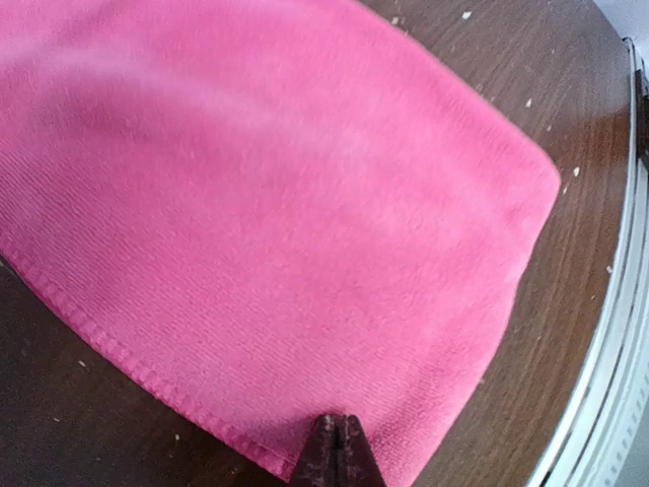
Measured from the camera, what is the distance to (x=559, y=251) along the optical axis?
0.505ft

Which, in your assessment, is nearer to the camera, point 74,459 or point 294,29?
point 74,459

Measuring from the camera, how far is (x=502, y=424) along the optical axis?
0.13 m

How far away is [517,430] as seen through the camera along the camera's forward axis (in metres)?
0.13

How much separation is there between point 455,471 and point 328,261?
0.11 meters

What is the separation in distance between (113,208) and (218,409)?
61mm

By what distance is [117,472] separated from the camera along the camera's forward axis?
0.08m

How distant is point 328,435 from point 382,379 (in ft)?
0.08

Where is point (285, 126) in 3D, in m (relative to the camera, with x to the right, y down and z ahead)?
(-0.014, -0.038, 0.096)

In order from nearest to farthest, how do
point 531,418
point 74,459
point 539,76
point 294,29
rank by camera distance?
point 74,459
point 294,29
point 531,418
point 539,76

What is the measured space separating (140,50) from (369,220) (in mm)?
93

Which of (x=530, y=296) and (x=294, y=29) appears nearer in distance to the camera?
(x=294, y=29)

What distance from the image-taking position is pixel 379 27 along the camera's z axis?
114mm

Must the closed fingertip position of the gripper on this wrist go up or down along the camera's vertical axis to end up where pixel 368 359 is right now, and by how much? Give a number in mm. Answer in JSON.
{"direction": "up", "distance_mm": 23}

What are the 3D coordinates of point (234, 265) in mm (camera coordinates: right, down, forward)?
(-26, 3, 87)

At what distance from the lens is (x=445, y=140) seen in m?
0.11

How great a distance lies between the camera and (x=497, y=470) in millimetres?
124

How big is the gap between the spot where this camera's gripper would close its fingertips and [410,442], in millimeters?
24

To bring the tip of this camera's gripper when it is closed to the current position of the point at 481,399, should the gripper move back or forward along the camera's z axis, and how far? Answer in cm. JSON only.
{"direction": "forward", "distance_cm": 3.2}

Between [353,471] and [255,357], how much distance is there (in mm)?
39

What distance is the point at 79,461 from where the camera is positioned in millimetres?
73

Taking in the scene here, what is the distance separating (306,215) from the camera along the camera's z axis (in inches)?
3.73

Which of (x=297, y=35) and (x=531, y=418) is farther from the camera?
(x=531, y=418)

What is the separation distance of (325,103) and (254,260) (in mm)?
54

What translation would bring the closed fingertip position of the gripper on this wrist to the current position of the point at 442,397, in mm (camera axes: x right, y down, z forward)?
(34, -7, 6)

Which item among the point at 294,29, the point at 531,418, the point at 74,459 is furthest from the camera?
the point at 531,418

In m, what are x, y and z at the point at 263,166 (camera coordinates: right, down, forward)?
(-0.020, -0.024, 0.092)
